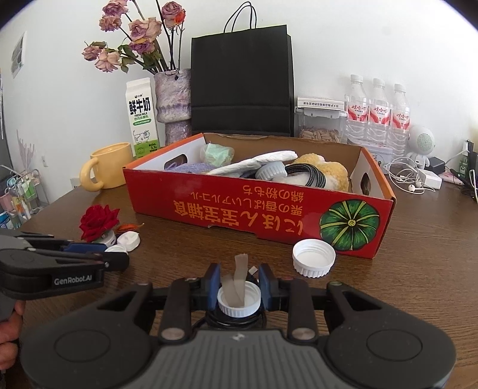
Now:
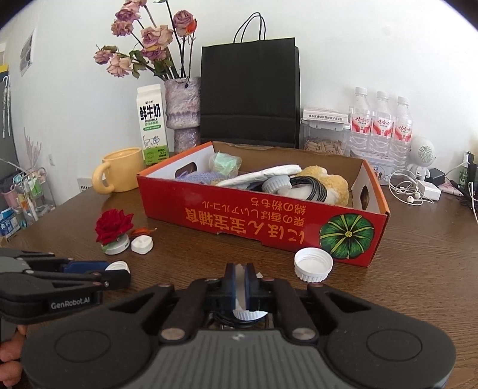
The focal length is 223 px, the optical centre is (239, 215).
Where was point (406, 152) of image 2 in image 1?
[405, 141]
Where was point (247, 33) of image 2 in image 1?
[238, 22]
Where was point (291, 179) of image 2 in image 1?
[287, 168]
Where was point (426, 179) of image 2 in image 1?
[426, 167]
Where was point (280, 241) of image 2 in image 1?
[276, 233]
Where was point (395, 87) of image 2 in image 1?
[391, 74]
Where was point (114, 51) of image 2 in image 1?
[102, 47]
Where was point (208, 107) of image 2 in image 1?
[199, 99]
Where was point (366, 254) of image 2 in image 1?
[371, 245]
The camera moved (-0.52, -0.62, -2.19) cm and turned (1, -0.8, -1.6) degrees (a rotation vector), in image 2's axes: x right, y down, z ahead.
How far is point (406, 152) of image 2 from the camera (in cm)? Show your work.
In image 1: (405, 141)
Lens distortion: too large to triangulate
Depth by eye ≈ 45.4 cm
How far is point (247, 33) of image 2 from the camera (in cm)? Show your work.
In image 1: (238, 22)
Lens distortion: too large to triangulate
Depth by eye ≈ 47.7 cm
